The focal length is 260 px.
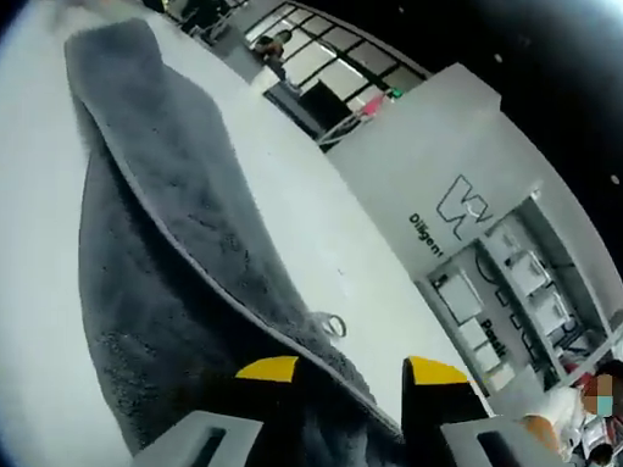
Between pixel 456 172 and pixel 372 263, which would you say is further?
pixel 456 172

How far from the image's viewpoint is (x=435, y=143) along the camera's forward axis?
235.0 centimetres

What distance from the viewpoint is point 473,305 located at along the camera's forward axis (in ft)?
5.681

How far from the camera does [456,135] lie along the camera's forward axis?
2.251m

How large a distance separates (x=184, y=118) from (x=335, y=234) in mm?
288

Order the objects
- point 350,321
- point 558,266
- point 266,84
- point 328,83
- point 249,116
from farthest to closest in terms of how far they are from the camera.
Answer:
point 328,83 → point 558,266 → point 266,84 → point 249,116 → point 350,321

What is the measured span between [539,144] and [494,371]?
237.3cm

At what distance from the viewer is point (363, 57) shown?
354.2 centimetres

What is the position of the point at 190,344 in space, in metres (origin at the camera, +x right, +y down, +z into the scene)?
(-0.056, 0.049, 0.099)

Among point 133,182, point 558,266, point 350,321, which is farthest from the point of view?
point 558,266

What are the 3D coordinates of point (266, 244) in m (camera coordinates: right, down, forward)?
(-0.038, 0.009, 0.218)

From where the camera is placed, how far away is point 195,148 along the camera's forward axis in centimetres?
21.2

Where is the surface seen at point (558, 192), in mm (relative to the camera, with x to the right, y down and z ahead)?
(2525, -468, 1718)

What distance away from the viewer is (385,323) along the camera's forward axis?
0.339m

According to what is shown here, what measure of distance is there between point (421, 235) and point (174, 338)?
257.7 centimetres

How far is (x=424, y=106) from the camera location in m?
2.375

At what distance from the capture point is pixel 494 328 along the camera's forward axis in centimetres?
189.1

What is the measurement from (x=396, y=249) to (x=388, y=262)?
1.959 metres

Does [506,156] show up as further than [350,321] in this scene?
Yes

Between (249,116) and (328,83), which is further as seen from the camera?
(328,83)

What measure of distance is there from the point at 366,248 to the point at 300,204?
0.768ft

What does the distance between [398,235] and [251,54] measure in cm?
248.4

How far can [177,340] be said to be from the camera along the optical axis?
9.5 cm
